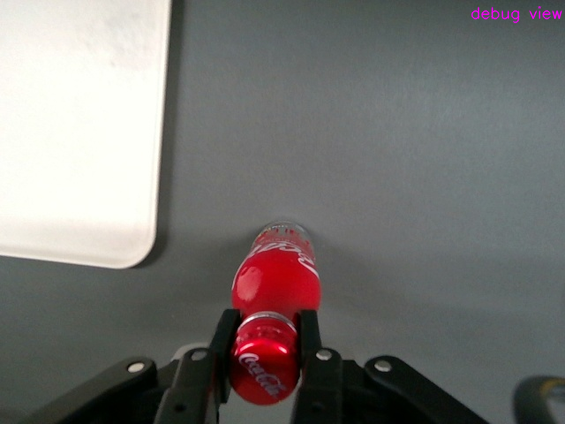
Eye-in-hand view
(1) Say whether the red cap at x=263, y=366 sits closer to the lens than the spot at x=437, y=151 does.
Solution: Yes
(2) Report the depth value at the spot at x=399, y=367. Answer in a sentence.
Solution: Judging by eye, the spot at x=399, y=367 is 4 inches from the camera.
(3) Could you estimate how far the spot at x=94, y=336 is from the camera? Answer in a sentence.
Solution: From the lens, the spot at x=94, y=336 is about 12 inches away.
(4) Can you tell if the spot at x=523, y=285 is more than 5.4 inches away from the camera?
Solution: Yes
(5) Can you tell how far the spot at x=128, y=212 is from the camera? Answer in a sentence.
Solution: The estimated depth of the spot at x=128, y=212 from the camera is 12 inches.
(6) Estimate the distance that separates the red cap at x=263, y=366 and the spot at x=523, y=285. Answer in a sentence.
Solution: Measured in 3D, the distance from the red cap at x=263, y=366 to the spot at x=523, y=285 is 12 inches.
